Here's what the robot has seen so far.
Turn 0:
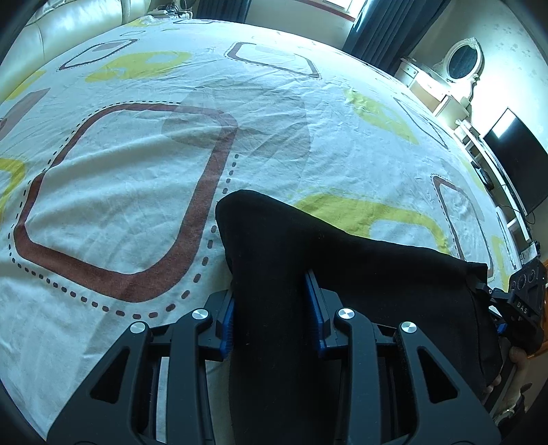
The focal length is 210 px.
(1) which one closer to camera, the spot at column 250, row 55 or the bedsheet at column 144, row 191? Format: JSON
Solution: {"result": "bedsheet at column 144, row 191"}
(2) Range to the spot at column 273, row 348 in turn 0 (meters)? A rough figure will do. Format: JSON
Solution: {"result_m": 0.08}
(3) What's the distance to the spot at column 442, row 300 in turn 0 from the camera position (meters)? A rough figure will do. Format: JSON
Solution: {"result_m": 0.14}
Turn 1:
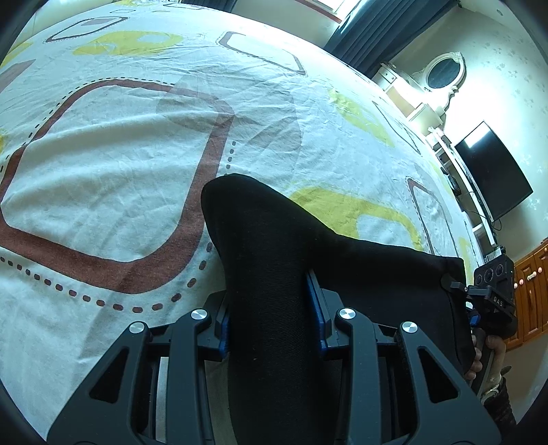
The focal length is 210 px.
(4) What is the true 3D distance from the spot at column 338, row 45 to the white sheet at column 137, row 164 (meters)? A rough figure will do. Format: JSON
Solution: {"result_m": 2.99}
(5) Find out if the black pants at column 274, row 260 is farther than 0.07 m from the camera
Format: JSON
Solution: {"result": true}
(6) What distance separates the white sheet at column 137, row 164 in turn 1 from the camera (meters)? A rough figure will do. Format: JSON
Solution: {"result_m": 0.13}
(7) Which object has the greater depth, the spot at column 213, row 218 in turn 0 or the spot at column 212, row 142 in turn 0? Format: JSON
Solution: {"result": "spot at column 212, row 142 in turn 0"}
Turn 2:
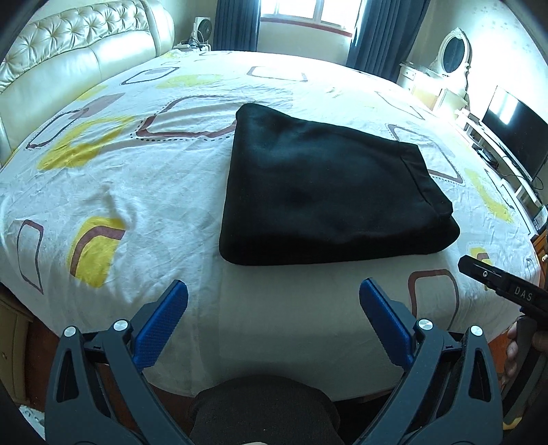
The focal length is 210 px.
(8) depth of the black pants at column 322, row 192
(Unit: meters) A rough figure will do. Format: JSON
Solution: {"result_m": 0.20}
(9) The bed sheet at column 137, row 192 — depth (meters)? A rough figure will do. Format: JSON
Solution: {"result_m": 0.22}
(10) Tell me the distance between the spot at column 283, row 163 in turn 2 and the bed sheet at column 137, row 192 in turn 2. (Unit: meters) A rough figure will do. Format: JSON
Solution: {"result_m": 0.18}
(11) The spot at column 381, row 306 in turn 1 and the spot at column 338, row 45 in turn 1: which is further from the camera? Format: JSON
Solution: {"result": "spot at column 338, row 45 in turn 1"}
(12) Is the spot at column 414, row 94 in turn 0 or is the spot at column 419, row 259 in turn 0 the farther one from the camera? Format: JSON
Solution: {"result": "spot at column 414, row 94 in turn 0"}
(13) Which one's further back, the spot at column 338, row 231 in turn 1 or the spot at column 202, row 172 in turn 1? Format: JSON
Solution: {"result": "spot at column 338, row 231 in turn 1"}
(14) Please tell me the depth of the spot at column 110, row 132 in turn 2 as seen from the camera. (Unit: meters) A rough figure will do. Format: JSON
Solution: {"result_m": 0.32}
